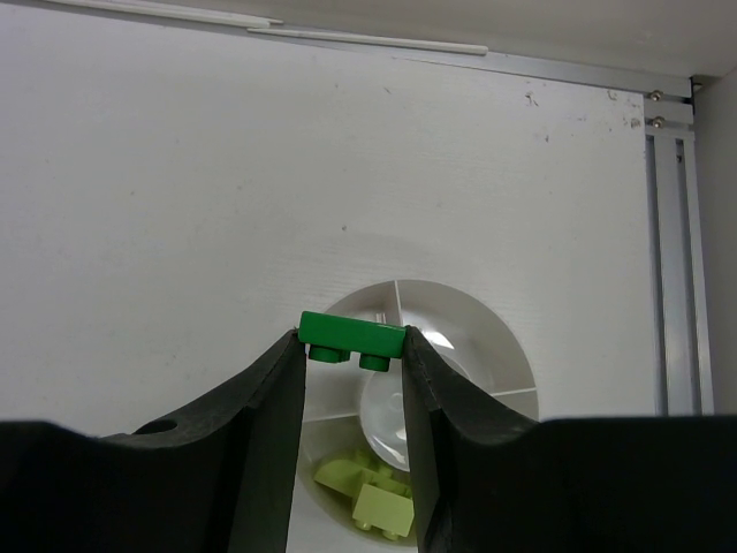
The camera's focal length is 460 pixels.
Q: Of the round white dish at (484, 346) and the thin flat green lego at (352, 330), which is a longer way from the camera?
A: The round white dish.
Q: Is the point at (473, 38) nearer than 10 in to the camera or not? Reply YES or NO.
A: NO.
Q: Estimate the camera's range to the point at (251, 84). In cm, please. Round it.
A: 40 cm.
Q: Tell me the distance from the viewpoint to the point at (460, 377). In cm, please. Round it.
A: 10 cm.
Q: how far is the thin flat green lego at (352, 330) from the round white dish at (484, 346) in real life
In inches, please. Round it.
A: 6 in.
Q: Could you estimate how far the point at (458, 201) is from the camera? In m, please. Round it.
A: 0.39 m.
